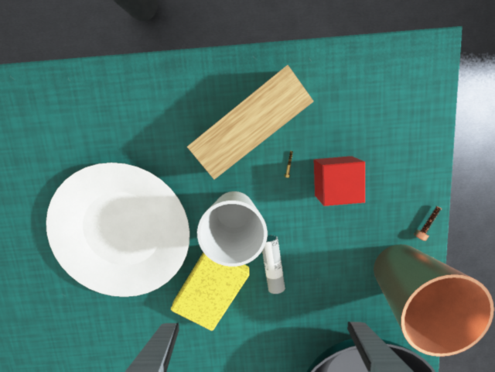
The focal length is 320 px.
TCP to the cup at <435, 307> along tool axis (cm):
19.1
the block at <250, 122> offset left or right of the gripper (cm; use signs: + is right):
-0.2
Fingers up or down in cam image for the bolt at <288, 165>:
up
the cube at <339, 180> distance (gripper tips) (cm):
21.7
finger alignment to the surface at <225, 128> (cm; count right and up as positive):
-2.8, 9.0
